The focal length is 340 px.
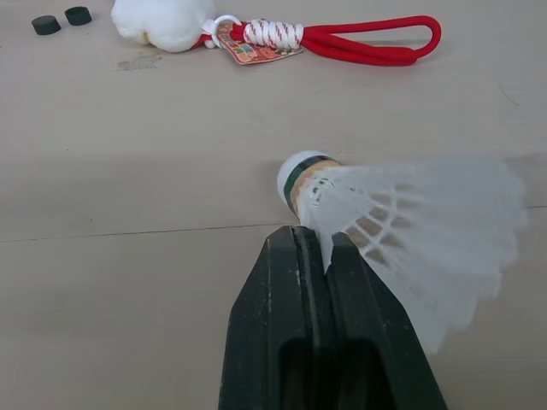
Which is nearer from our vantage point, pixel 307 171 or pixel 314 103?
pixel 307 171

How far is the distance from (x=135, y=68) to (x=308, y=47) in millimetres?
122

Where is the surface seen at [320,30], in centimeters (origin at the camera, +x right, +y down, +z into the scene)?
(3.1, -11.9, 22.4)

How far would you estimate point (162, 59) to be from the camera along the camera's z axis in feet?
0.781

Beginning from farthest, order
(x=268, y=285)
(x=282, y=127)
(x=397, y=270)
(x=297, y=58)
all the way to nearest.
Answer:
(x=297, y=58) → (x=282, y=127) → (x=397, y=270) → (x=268, y=285)

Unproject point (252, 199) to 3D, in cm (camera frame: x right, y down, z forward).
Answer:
(-0.9, -0.3, 14.2)

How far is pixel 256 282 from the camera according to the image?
6.7 centimetres

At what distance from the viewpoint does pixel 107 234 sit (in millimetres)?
133

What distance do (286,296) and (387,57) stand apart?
7.70 inches

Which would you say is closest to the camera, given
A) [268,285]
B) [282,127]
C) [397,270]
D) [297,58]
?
[268,285]

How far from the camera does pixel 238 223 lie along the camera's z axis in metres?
0.134

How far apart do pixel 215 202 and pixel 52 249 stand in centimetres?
6.6

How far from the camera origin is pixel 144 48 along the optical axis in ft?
0.826

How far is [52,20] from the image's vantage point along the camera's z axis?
28.2 centimetres

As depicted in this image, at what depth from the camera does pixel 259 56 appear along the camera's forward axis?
0.747ft

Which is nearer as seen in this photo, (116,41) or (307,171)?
(307,171)

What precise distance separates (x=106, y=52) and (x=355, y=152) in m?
0.211

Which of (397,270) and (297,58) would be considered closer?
(397,270)

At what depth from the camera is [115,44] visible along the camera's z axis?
260 mm

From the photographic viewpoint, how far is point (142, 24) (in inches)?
9.48

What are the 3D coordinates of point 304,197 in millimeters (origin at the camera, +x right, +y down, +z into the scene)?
(11, -3, 117)

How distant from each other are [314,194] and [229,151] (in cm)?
6.4

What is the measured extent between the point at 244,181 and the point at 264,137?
33mm
